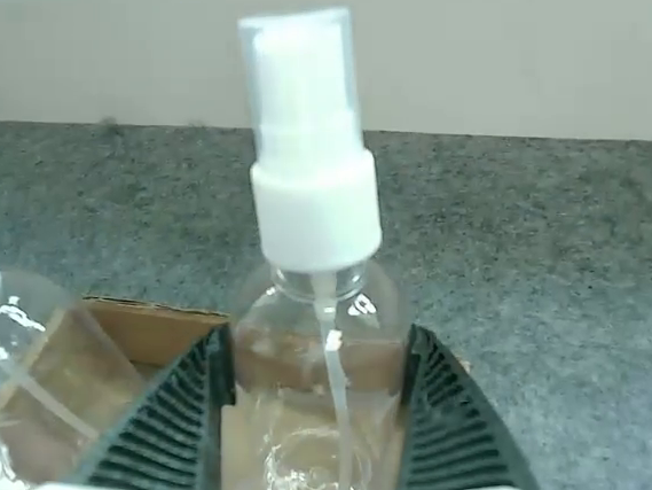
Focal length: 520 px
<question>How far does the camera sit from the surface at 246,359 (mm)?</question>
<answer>108 millimetres</answer>
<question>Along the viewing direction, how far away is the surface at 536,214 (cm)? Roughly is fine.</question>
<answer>26 centimetres</answer>
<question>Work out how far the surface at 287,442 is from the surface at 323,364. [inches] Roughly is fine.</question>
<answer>1 inch</answer>
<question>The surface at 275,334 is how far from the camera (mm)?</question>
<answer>104 millimetres</answer>
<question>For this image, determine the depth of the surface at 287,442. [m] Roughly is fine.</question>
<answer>0.12 metres</answer>
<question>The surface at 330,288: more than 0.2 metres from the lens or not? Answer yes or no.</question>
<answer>no</answer>
